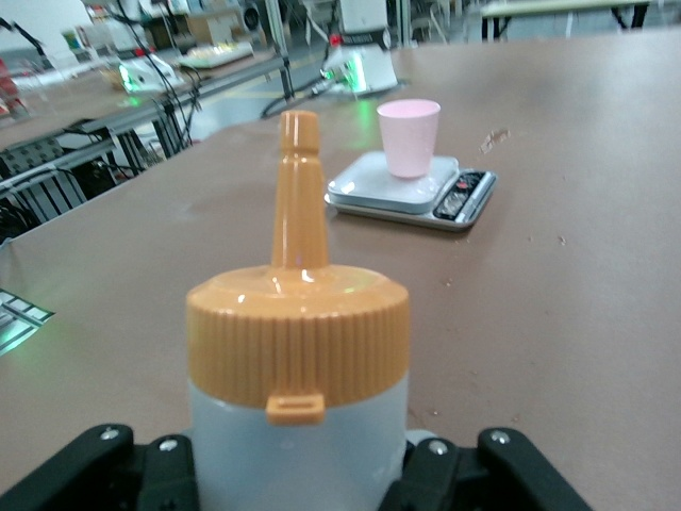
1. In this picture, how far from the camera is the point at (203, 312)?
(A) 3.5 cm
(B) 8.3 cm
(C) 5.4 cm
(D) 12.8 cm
B
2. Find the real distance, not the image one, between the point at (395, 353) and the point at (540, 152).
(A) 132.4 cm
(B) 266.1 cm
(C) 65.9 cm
C
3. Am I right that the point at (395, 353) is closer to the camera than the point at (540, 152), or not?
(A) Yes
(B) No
A
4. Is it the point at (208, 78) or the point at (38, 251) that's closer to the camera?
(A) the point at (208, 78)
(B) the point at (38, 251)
B
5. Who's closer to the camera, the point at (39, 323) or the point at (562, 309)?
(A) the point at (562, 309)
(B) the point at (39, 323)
A
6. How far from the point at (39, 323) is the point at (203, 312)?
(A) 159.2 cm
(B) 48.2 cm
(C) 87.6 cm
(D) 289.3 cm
B
